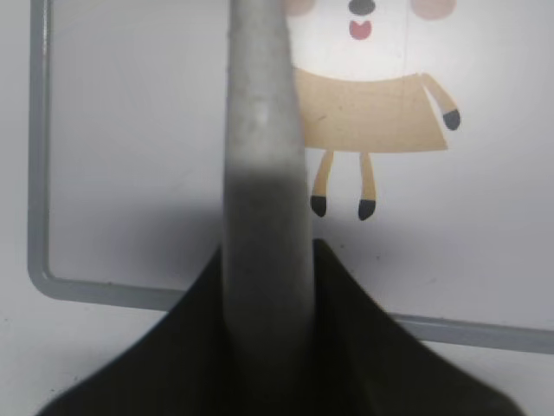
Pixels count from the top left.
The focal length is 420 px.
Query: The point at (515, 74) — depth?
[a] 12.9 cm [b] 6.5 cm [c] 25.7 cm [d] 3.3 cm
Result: a
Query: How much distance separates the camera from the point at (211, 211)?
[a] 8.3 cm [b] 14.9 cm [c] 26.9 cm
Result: b
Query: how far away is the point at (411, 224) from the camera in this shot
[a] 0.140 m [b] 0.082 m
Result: a
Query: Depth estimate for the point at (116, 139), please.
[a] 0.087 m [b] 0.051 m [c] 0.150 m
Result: c
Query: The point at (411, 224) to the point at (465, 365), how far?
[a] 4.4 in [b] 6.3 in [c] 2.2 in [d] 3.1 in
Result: c
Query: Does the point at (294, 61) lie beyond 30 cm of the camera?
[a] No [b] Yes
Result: a
